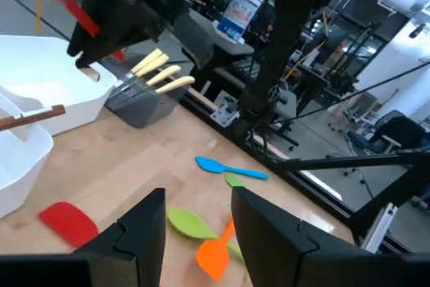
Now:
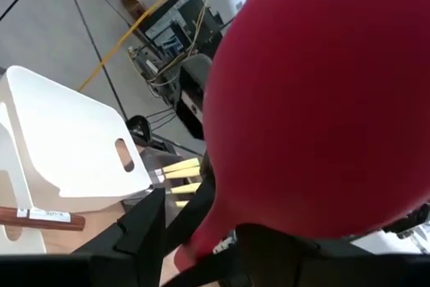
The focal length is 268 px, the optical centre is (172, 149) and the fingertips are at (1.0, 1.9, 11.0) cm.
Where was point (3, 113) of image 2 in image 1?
out of view
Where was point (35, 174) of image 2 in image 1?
[16, 96]
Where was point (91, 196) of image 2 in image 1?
[72, 104]
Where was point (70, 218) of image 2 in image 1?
[52, 108]
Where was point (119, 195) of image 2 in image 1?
[95, 97]
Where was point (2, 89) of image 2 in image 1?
out of view
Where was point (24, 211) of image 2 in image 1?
[18, 115]
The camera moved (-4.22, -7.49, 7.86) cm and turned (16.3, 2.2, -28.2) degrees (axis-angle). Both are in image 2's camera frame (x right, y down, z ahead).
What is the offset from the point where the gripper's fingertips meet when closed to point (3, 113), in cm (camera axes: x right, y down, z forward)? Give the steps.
Same point in image 1: out of view, so can't triangulate
Estimated depth ≈ 24.1 cm
Right of the camera = (x - centre x) · depth / focal length = (3 - 172) · 24.1 / 268 = -15.2 cm
Down from the camera = (y - centre y) · depth / focal length = (113 - 149) · 24.1 / 268 = -3.2 cm
From the fingertips = (right, down, depth) - fingertips = (-15.2, -3.2, 24.1) - (1.0, 1.9, 11.0) = (-16.2, -5.1, 13.1) cm
Between the fingers? no
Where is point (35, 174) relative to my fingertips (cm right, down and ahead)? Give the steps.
Same point in image 1: (16, 96)
Lens distortion: small
Without the rotation = (16, 96) rotated by (-16.3, -2.2, 28.2) degrees = (35, 102)
Shift in y = 102 - 174 = -72 px
Pixels from centre = 102 - 149 = -47 px
Depth = (focal length · move down - pixels from centre · move ahead) / shift = (268 · (-7.49) - (-47) · 7.86) / (-72) = (-2007.32 - (-369.42)) / (-72) = -1637.9 / (-72) = 22.7 cm
Right of the camera = (x - centre x) · depth / focal length = (35 - 172) · 22.7 / 268 = -11.6 cm
Down from the camera = (y - centre y) · depth / focal length = (174 - 149) · 22.7 / 268 = 2.1 cm
From the fingertips = (right, down, depth) - fingertips = (-11.6, 2.1, 22.7) - (1.0, 1.9, 11.0) = (-12.6, 0.2, 11.7) cm
Between the fingers? no
